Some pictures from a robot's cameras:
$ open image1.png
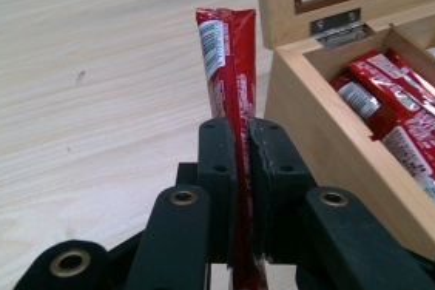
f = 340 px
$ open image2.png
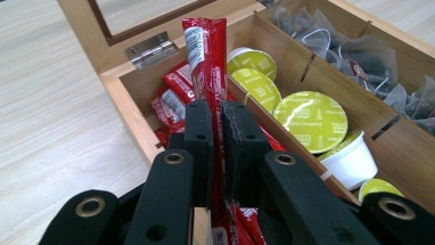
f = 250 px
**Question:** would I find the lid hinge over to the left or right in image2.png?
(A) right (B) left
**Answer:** B

